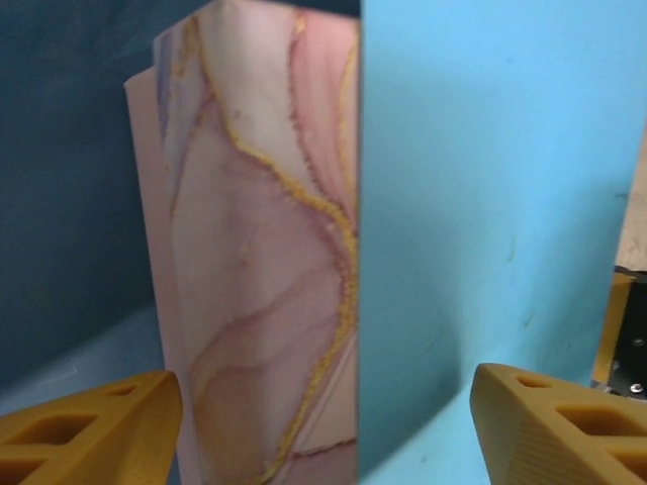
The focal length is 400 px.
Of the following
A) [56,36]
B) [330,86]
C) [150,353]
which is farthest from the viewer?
[150,353]

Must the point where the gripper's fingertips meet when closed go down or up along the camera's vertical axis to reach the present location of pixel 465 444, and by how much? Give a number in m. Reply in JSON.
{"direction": "down", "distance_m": 0.020}

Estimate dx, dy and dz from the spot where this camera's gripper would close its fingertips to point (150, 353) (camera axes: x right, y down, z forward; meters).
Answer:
(-0.052, 0.000, 0.026)

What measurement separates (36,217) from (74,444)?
5.9 centimetres

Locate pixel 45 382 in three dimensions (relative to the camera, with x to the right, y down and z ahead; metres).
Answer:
(-0.073, 0.038, 0.104)

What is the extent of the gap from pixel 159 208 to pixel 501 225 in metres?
0.08

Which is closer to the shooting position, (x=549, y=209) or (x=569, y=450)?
(x=569, y=450)

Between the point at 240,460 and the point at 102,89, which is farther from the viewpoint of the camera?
the point at 102,89

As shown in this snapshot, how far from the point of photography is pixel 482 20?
74 millimetres

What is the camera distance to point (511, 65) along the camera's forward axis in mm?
82

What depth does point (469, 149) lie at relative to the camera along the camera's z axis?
0.261 feet

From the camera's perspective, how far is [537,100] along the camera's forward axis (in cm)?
9.0

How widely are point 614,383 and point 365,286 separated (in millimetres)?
210

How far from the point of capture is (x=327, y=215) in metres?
0.06

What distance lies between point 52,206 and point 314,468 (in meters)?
0.09

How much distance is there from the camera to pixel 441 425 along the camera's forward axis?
93mm

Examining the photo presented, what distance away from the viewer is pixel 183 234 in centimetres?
6.8

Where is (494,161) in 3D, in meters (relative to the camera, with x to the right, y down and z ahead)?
(0.038, -0.017, 0.085)

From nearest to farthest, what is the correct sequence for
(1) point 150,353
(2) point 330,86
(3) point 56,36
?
1. (2) point 330,86
2. (3) point 56,36
3. (1) point 150,353

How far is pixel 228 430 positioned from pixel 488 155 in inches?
2.92

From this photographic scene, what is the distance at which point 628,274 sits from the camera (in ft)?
0.65

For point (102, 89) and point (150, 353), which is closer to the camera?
point (102, 89)

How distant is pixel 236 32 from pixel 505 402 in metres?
0.08

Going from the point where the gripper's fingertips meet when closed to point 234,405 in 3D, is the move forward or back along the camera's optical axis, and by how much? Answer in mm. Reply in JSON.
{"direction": "back", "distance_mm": 30}

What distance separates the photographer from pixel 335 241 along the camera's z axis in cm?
6.2

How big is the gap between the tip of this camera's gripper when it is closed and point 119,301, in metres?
0.06

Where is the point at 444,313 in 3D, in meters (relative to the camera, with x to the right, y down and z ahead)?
(0.027, 0.016, 0.084)
